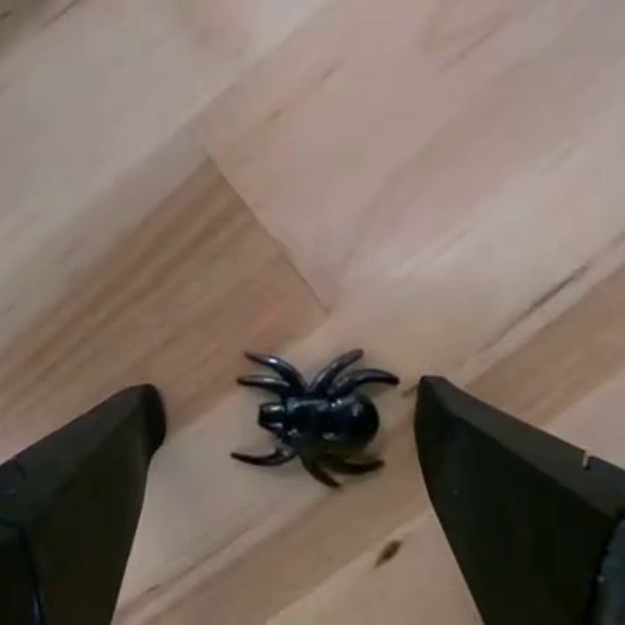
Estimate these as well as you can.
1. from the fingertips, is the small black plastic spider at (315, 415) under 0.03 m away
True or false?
True
